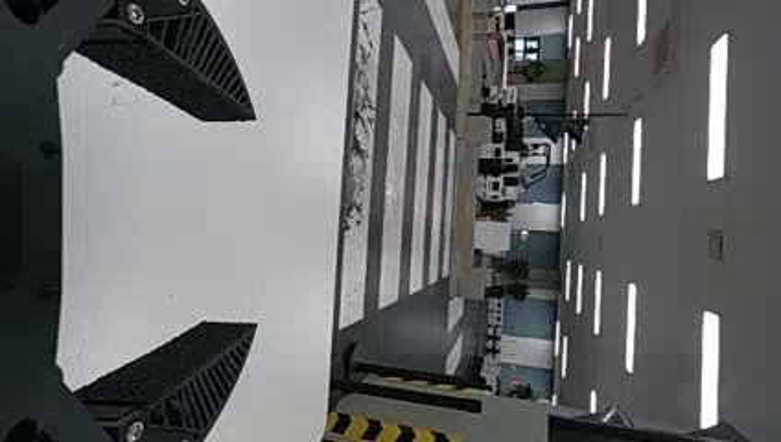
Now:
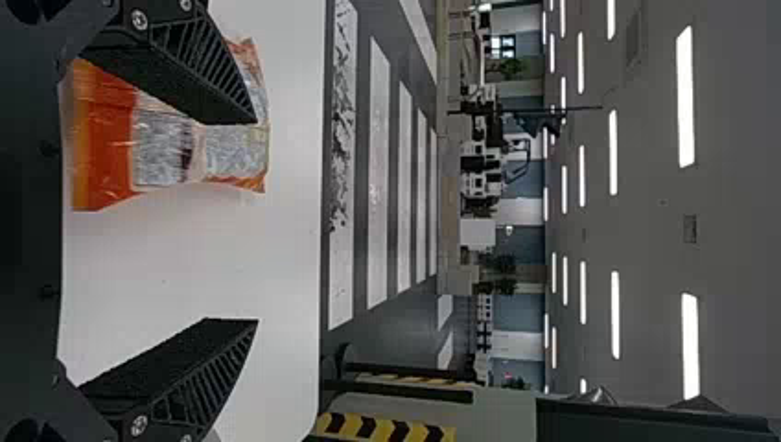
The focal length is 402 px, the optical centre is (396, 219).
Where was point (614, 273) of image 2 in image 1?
[631, 285]
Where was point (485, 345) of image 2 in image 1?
[494, 349]
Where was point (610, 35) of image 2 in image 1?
[640, 41]
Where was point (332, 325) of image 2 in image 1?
[342, 324]
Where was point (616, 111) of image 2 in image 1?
[641, 119]
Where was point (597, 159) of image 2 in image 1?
[619, 167]
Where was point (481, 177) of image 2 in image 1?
[498, 180]
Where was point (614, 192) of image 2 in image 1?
[636, 202]
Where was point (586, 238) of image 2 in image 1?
[603, 247]
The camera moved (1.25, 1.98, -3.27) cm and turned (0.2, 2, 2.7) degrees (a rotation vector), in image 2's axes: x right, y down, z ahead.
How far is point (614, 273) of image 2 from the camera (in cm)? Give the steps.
Match in image 1: (631, 285)
Lens distortion: small
Corrected for the turn = (631, 285) rotated by (-0.2, -2, -2.7) degrees = (615, 275)
Parallax in y = 275 - 273 = 2 px, too small to triangulate
Depth ~ 592.1 cm
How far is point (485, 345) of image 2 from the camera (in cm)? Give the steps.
Match in image 1: (494, 349)
Lens distortion: small
Corrected for the turn = (494, 349) rotated by (-0.2, -2, -2.7) degrees = (485, 345)
Parallax in x = 485 - 485 = 0 px, too small to triangulate
Depth ~ 1330.0 cm
